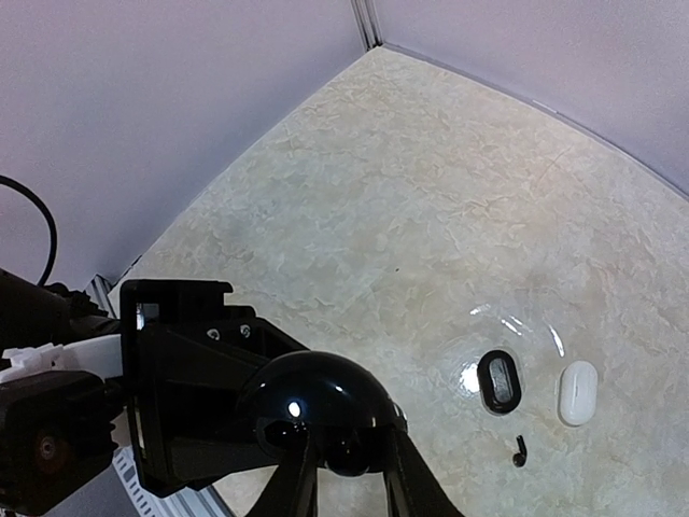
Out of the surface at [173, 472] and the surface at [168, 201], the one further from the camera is the surface at [168, 201].
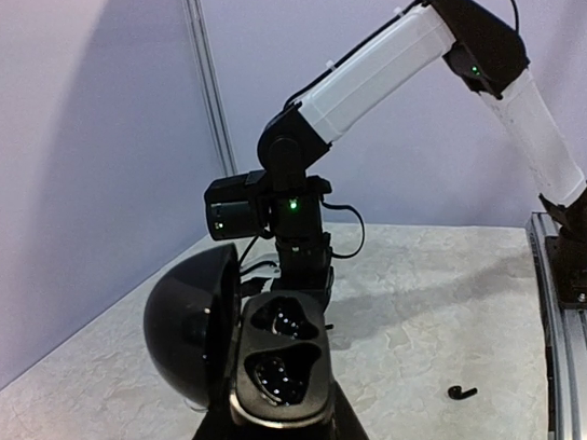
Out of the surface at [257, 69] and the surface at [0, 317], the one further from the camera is the surface at [257, 69].
